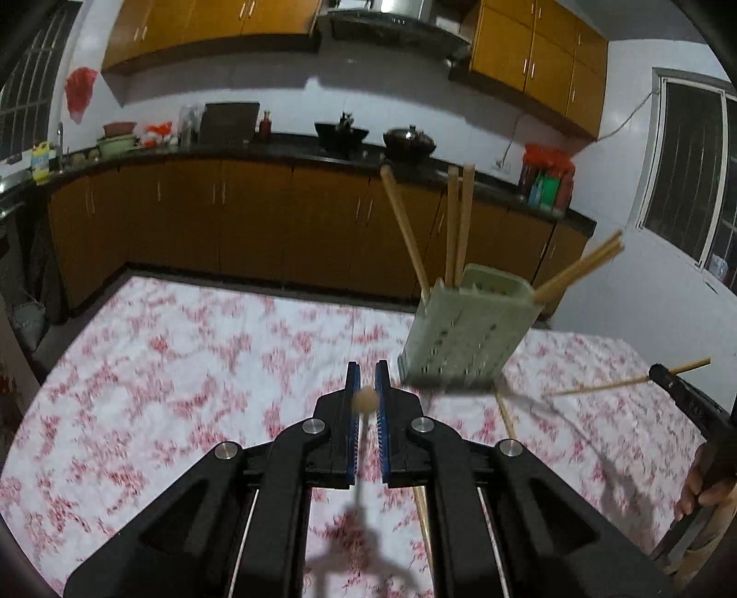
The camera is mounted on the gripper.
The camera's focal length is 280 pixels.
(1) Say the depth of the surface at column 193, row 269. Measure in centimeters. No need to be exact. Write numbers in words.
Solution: one hundred forty-three centimetres
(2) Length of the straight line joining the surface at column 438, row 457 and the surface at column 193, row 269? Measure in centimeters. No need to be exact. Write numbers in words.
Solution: one hundred seventy-three centimetres
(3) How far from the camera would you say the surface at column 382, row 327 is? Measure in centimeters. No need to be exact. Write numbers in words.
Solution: forty-one centimetres
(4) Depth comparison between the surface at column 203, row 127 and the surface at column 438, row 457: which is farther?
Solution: the surface at column 203, row 127
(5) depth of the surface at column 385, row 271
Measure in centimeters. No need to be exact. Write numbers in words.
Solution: one hundred fifty-four centimetres
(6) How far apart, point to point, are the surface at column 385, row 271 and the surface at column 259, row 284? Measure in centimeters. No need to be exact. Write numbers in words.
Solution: seventy-two centimetres
